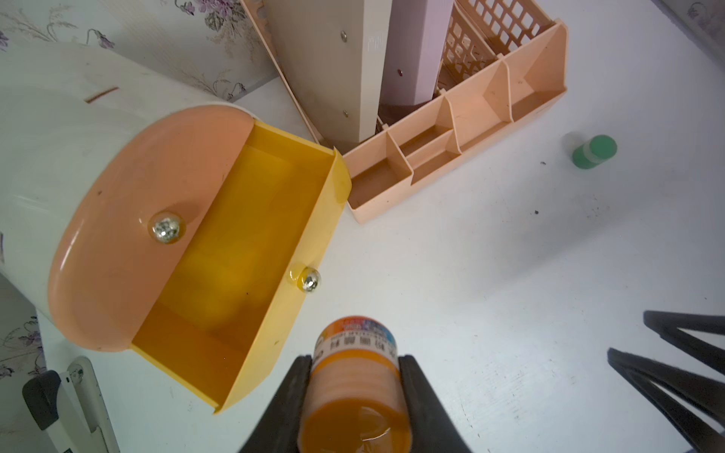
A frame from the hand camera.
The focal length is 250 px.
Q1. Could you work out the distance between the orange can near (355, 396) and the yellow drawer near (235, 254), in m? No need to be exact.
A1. distance from the orange can near (355, 396) to the yellow drawer near (235, 254) is roughly 0.27 m

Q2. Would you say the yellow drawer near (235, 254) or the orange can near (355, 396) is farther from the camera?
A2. Comparing the orange can near (355, 396) and the yellow drawer near (235, 254), the more distant object is the yellow drawer.

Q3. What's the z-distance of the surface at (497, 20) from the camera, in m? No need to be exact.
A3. Looking through the camera, the surface at (497, 20) is about 0.37 m away.

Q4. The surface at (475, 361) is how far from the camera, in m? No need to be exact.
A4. Relative to the camera, the surface at (475, 361) sits at a depth of 0.33 m.

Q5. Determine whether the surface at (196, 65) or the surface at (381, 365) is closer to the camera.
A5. Of the surface at (196, 65) and the surface at (381, 365), the lower depth value goes to the surface at (381, 365).

